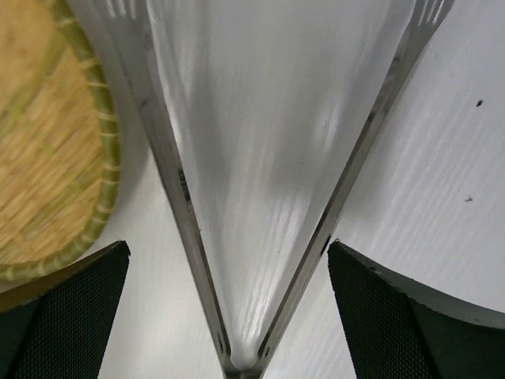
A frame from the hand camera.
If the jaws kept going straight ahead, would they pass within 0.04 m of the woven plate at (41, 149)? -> No
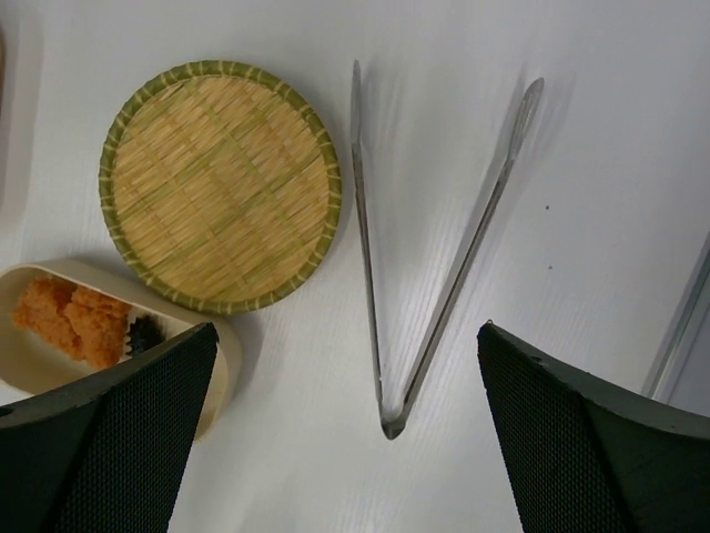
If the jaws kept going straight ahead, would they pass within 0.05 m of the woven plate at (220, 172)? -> No
